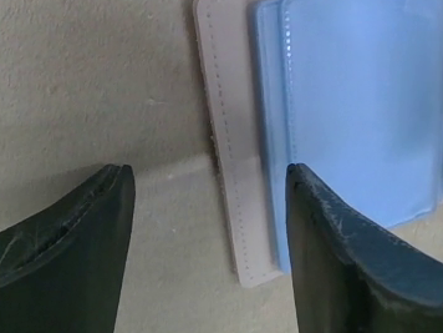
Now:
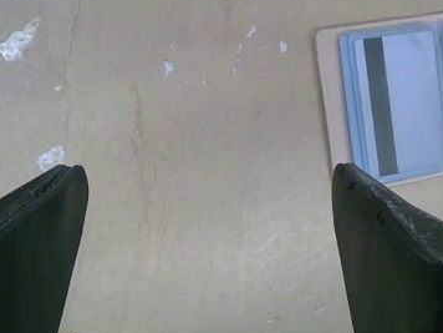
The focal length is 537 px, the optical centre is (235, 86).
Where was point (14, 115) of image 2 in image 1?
out of view
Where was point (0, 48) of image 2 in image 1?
out of view
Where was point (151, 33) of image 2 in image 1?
out of view
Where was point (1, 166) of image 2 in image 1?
out of view
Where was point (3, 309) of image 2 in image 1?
on the gripper
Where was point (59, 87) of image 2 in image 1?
out of view
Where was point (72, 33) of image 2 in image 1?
out of view
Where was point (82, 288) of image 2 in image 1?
out of view
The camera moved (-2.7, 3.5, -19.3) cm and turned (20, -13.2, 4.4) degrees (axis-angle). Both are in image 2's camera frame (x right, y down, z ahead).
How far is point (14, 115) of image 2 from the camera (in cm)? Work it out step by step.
Same point in image 1: out of view, so can't triangulate
Depth by eye ≈ 30.1 cm
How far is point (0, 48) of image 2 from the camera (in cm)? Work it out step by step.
Same point in image 1: out of view, so can't triangulate
Depth by eye ≈ 29.9 cm
